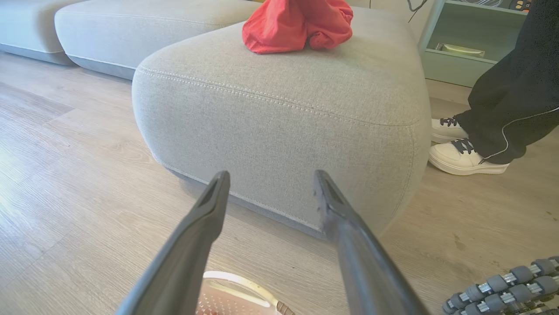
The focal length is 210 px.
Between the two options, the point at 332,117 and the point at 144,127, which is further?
the point at 144,127

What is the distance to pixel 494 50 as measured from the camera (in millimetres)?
1244

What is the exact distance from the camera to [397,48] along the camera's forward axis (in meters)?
0.437

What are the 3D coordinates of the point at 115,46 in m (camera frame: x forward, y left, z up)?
(0.957, 0.743, 0.484)

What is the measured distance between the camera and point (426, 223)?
1.813 feet

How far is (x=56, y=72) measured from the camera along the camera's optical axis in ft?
4.006

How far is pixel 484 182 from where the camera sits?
678 millimetres

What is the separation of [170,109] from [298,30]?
0.856 ft

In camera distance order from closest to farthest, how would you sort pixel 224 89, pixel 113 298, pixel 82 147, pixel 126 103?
pixel 224 89 < pixel 113 298 < pixel 82 147 < pixel 126 103

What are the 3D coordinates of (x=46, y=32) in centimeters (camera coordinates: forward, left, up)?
(111.5, 129.7, 66.9)

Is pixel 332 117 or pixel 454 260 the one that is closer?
pixel 332 117

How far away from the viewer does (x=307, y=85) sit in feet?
1.010

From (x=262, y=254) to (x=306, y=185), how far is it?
9.27 inches

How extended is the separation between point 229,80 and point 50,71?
161.7 cm

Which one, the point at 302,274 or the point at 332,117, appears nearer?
the point at 332,117

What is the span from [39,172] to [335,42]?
3.002ft

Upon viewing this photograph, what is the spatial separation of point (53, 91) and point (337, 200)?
154.7cm

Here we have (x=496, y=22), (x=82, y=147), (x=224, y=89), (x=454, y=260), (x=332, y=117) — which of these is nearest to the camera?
(x=332, y=117)

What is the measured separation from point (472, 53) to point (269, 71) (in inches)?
63.21

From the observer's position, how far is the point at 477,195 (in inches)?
24.93

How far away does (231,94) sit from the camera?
1.085 feet

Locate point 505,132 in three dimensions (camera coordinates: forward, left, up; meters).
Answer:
(0.596, -0.665, 0.056)

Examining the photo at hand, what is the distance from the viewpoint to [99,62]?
1067 millimetres
